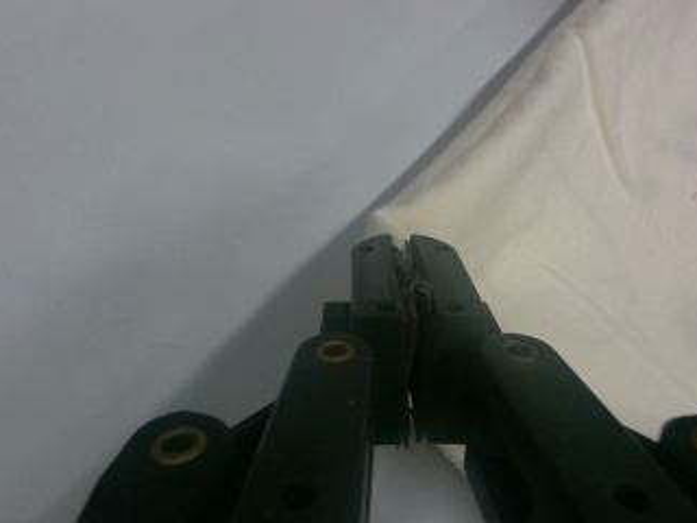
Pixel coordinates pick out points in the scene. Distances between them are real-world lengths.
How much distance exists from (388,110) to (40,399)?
13.9 cm

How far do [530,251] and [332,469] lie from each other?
0.381 ft

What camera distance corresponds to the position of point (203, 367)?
123mm

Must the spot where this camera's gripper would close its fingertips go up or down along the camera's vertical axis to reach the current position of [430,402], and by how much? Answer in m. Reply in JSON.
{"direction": "down", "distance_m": 0.022}

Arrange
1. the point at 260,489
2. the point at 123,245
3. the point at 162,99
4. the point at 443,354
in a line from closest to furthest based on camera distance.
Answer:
the point at 260,489 → the point at 443,354 → the point at 123,245 → the point at 162,99

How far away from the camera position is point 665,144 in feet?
0.616

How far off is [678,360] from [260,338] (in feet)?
0.419

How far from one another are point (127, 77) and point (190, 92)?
22 mm

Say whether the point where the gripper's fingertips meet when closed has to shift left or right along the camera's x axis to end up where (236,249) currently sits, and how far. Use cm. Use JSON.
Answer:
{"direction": "left", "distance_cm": 4.4}

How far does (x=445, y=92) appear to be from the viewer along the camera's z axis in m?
0.182

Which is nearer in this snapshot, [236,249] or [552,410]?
[552,410]

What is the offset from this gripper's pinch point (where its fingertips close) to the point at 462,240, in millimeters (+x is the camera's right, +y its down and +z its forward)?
(23, -8, 32)

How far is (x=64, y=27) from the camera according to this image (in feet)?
0.553

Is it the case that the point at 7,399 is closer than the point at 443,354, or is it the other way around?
the point at 443,354

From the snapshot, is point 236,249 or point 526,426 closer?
point 526,426

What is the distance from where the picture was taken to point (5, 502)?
0.342 ft

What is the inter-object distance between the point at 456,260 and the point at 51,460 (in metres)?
0.103

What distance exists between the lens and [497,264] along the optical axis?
0.467 ft

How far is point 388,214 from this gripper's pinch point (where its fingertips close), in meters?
0.035

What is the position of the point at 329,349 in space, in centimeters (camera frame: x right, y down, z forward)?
(-0.3, 1.4, 7.6)

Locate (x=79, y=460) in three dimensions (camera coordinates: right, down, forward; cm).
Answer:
(-6.2, 4.6, 11.0)

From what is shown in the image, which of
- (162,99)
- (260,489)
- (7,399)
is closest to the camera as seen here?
(260,489)

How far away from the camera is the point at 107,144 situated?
0.490 ft

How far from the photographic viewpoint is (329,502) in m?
0.049

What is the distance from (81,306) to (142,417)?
0.114ft

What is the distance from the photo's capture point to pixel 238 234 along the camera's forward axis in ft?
0.464

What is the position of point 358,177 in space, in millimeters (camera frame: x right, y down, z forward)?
(3, -28, 157)
